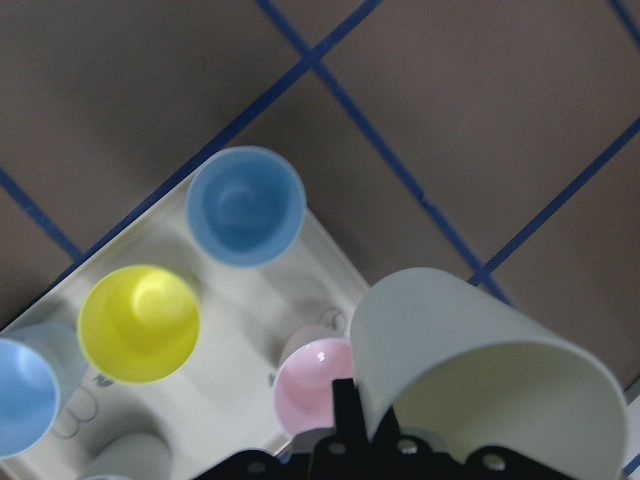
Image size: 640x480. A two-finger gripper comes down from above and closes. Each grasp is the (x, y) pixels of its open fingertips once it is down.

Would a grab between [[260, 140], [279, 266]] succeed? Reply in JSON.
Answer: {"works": true}

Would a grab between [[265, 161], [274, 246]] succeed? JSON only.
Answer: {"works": false, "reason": "too_narrow"}

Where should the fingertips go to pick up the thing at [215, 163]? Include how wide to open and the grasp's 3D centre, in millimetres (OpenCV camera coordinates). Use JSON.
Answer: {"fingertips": [[240, 145], [246, 269]], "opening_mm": 89, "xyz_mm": [-57, -24, 334]}

